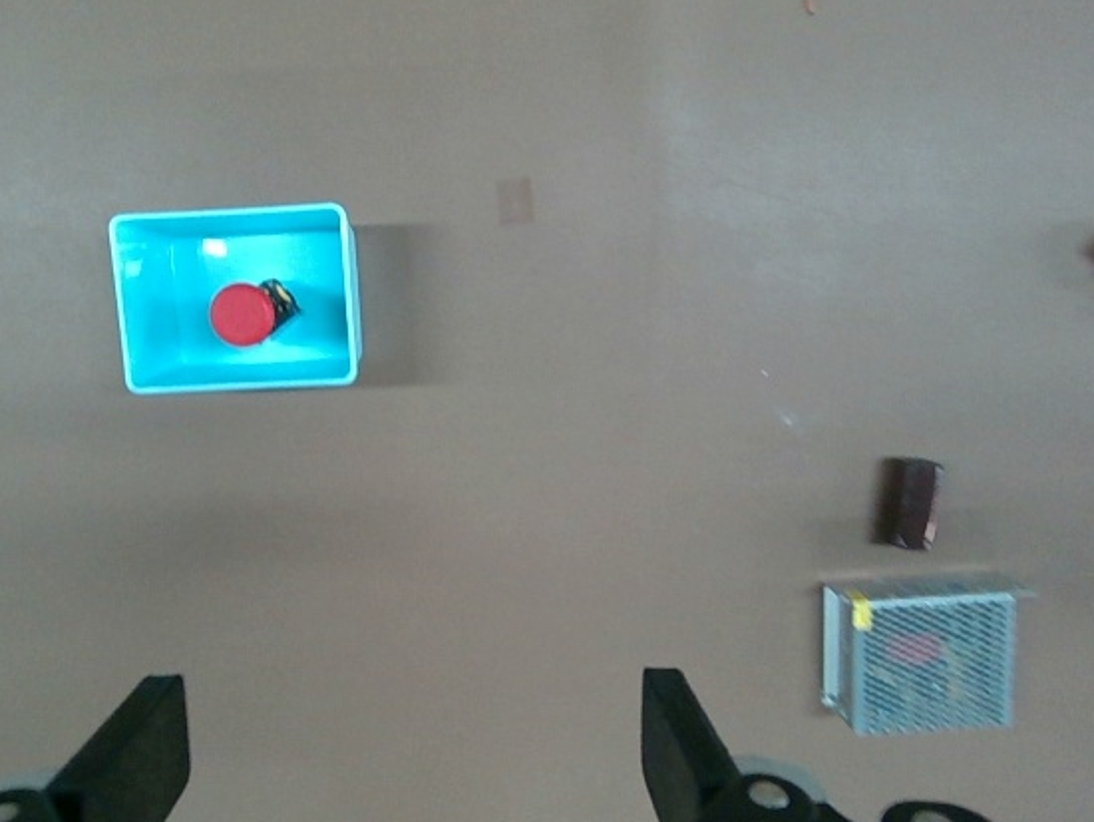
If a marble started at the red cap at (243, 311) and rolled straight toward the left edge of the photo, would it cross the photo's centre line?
no
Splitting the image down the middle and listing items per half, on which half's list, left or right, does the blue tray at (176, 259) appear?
left
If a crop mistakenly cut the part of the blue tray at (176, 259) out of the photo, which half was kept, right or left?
right
